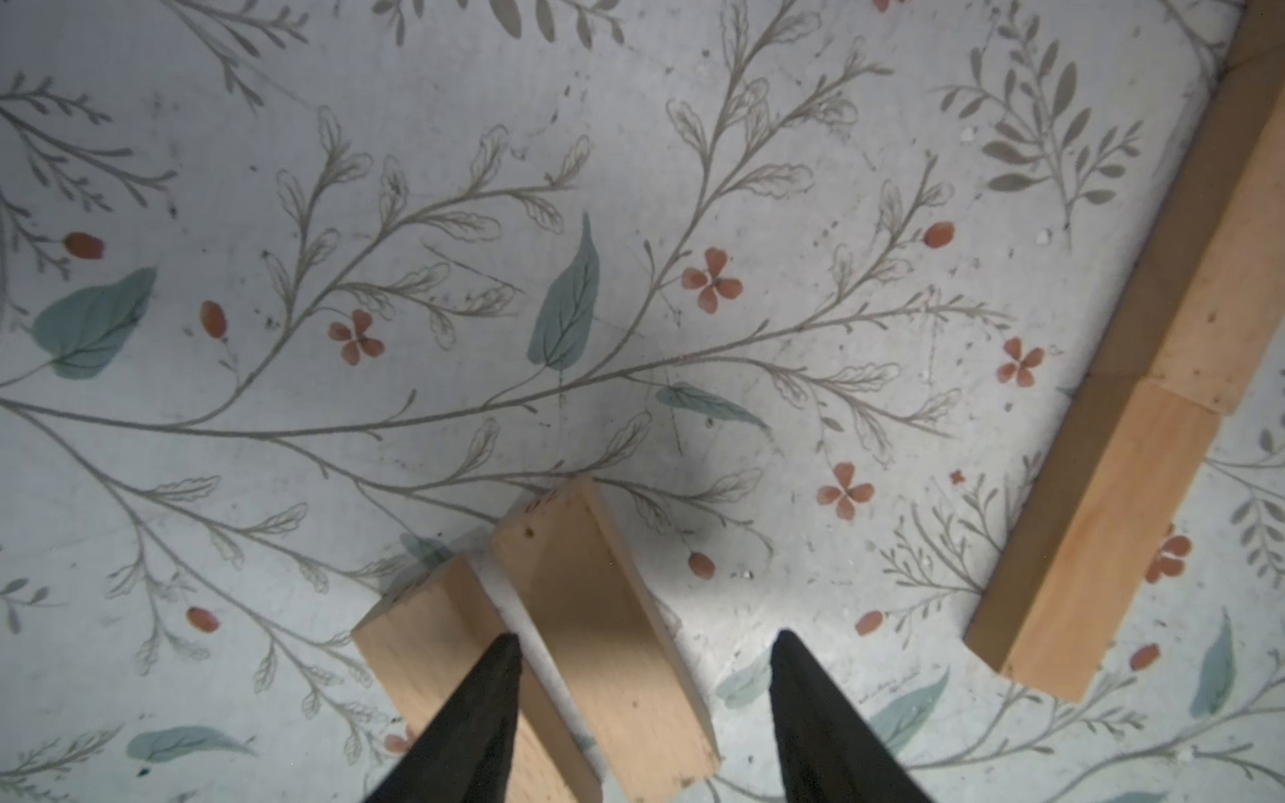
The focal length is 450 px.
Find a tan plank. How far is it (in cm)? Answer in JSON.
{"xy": [559, 545], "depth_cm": 10.1}
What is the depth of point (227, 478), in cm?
10.9
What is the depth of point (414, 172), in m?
0.103
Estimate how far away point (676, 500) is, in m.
0.115
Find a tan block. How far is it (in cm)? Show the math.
Location: (1135, 436)
Edges: (1016, 680), (1159, 386)
Size in pixels = √((1159 - 1016)² + (680 - 386)²) = 327 px
Real size ≈ 7.4 cm
Distance from the camera = focal length · real size / size in pixels = 450 · 7.4 / 327 = 10.2 cm
